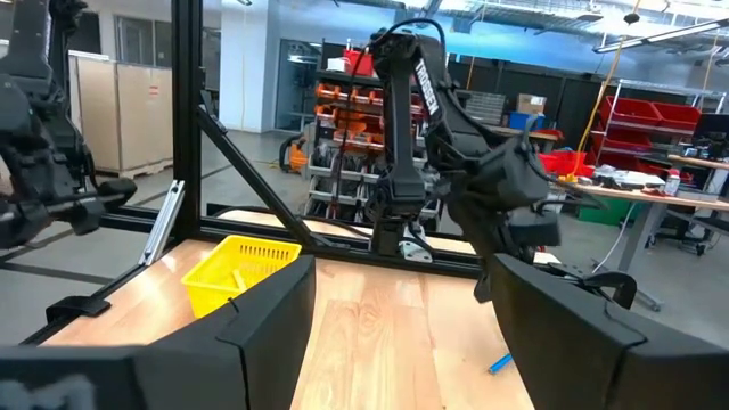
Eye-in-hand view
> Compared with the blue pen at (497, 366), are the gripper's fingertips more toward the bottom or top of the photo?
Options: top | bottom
top
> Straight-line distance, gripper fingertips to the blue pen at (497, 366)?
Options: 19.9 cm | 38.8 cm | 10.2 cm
38.8 cm
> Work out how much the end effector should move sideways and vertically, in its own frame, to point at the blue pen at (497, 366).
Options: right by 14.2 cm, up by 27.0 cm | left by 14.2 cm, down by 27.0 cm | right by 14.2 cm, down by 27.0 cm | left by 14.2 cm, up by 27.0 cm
right by 14.2 cm, down by 27.0 cm
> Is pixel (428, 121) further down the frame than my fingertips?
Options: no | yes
no
